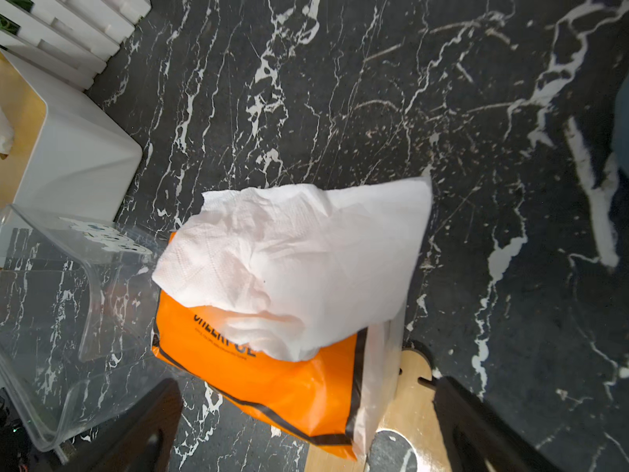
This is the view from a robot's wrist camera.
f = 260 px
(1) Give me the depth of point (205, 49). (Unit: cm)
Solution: 30.1cm
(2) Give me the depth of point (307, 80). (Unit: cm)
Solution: 23.8cm
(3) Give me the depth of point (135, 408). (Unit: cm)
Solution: 7.6cm
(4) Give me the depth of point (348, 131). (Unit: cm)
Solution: 21.6cm
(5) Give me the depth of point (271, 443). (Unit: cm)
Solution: 21.4cm
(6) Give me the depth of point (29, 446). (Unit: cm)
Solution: 36.2cm
